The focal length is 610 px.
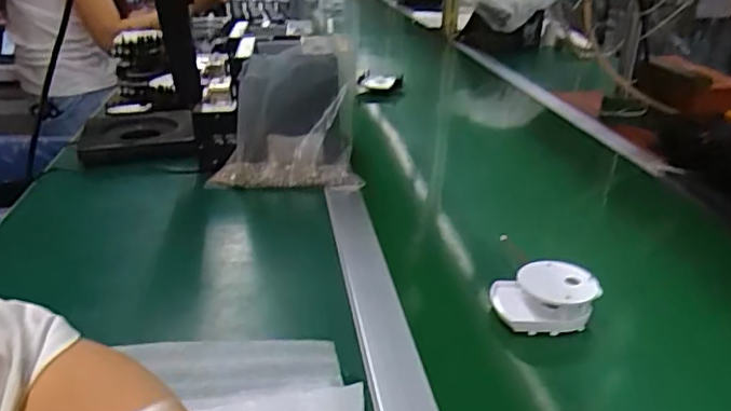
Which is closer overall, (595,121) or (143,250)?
(143,250)

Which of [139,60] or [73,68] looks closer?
[139,60]

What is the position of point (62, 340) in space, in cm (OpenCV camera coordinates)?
(-16.5, 7.3, 33.3)

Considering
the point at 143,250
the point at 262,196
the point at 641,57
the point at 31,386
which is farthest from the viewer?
the point at 641,57

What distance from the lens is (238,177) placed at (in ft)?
2.460

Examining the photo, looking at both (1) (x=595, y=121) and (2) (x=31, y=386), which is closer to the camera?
(2) (x=31, y=386)

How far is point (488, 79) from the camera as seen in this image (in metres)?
1.489

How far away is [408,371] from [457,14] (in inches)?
57.41

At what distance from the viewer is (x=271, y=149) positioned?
0.747 metres

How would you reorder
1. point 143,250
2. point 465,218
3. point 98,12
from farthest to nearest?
point 98,12
point 465,218
point 143,250

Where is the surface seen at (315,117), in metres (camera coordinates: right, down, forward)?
(-0.059, -0.106, 0.734)

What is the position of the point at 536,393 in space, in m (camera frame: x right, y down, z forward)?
(0.330, 0.363, 1.161)

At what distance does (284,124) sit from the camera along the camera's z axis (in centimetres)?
73.6

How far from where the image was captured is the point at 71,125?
153.1cm

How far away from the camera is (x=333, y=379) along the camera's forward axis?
1.388 ft

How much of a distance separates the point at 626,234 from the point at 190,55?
833mm

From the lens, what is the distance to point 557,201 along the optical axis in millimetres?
1149

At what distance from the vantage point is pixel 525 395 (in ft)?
3.799

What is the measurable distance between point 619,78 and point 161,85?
2.458 ft

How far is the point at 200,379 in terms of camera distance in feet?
1.363

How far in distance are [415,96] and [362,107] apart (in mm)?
260

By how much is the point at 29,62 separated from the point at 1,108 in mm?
536

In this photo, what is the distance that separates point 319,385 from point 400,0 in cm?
243.6
